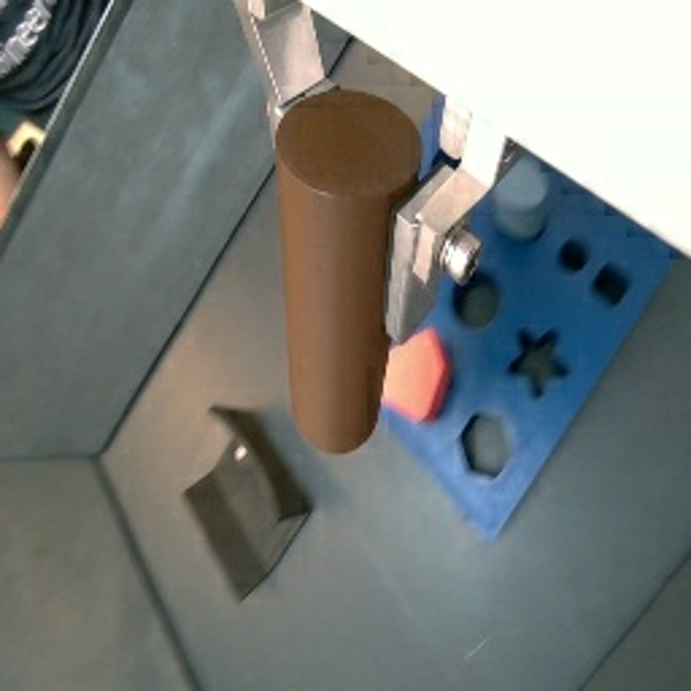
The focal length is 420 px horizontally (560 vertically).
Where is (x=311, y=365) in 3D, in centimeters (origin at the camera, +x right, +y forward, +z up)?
(-0.9, 15.3, -0.5)

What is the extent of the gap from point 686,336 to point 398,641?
13.10 inches

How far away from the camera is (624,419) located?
0.363 meters

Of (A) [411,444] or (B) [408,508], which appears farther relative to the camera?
(B) [408,508]

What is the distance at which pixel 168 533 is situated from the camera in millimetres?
546

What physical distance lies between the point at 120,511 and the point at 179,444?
0.417ft

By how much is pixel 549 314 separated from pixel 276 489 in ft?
0.936

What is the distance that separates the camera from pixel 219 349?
54.8cm

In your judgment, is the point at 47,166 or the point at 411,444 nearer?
the point at 411,444

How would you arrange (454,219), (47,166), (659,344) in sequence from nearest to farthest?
1. (454,219)
2. (659,344)
3. (47,166)

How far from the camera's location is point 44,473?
0.586m

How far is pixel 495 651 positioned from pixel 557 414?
0.176 metres

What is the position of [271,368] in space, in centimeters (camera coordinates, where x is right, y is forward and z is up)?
(-8.1, 51.4, -2.1)

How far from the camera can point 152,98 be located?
1.645ft

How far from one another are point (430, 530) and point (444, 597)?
4.8 cm

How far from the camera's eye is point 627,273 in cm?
33.3

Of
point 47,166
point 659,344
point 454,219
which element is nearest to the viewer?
point 454,219

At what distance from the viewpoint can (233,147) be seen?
530 mm

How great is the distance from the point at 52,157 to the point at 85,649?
441 mm

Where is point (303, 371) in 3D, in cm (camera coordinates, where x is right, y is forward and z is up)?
(-1.3, 15.8, -0.7)

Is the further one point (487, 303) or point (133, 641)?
point (133, 641)

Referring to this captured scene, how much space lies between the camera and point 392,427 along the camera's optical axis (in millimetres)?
394

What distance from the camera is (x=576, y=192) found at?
35.5 cm
